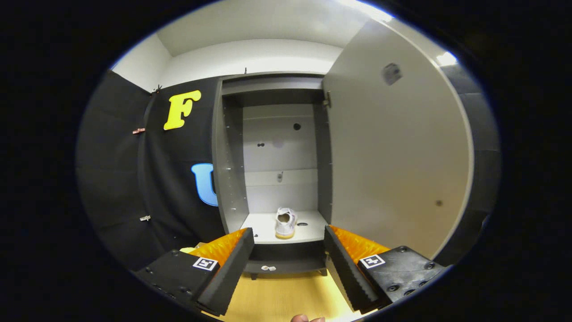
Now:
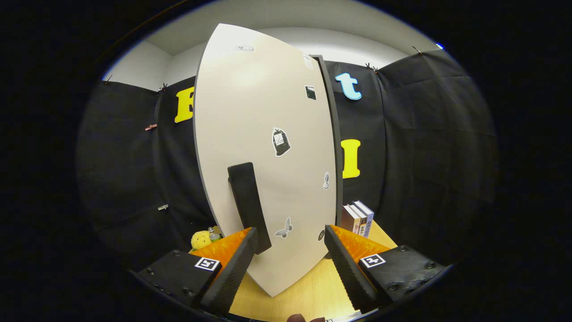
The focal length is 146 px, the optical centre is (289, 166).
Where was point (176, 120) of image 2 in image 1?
[165, 127]
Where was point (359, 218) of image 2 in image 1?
hidden
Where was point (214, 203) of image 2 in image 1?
moved
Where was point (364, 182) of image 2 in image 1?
hidden
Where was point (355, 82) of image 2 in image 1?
hidden
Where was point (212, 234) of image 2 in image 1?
hidden
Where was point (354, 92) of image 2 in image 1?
hidden
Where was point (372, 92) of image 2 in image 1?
hidden
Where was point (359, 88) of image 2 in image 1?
hidden
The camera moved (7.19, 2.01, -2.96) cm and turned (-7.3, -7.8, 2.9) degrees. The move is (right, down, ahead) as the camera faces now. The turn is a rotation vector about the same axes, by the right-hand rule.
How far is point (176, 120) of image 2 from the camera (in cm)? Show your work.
Same point in image 1: (165, 127)
Lens distortion: too large to triangulate
Depth by eye ~ 71.7 cm
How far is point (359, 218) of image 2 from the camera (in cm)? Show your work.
Same point in image 1: hidden, so can't triangulate
Depth by eye ~ 49.0 cm
